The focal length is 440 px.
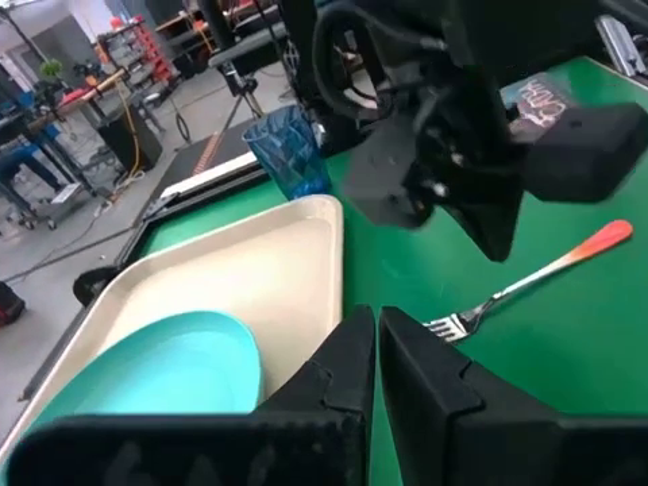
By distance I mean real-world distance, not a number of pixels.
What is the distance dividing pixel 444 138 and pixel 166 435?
0.22 m

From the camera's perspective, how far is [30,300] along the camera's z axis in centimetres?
322.9

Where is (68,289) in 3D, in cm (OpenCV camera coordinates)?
(-178.4, 32.5, 308.2)

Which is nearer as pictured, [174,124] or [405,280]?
[405,280]

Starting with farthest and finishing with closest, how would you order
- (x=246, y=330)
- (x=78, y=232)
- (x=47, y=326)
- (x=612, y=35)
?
(x=78, y=232) → (x=47, y=326) → (x=612, y=35) → (x=246, y=330)

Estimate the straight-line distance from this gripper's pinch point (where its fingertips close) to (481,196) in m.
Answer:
0.16

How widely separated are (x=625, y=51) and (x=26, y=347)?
3214 mm

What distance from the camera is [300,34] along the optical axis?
0.52 m

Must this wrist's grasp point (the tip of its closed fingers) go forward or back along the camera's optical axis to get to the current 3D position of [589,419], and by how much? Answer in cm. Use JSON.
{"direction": "back", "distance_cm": 7.4}

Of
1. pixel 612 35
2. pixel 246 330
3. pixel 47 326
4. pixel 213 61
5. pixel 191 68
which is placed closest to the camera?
pixel 246 330

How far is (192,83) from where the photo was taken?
609.9 cm

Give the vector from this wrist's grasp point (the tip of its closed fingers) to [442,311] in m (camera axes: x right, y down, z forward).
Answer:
(0.084, 0.036, 0.249)

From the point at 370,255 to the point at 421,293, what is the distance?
86mm

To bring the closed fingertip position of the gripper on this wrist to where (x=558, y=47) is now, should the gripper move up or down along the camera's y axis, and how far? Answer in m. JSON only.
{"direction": "up", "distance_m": 0.088}

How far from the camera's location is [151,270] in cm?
62.3

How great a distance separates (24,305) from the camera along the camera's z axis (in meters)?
3.15

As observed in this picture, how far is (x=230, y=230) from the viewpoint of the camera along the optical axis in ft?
1.93

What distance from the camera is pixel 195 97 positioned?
5678 millimetres

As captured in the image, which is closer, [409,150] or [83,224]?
[409,150]

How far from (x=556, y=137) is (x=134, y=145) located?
16.193 ft

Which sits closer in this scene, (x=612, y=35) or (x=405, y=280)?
(x=405, y=280)

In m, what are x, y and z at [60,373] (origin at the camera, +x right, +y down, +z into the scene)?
(-0.294, 0.145, 0.491)

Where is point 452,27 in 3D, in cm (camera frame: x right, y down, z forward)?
(4.4, -7.3, 14.6)

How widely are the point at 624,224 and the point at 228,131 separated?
4.05 m

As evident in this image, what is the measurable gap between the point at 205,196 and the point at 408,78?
0.58 meters

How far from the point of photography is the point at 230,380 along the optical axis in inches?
15.22

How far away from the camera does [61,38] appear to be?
508.3 centimetres
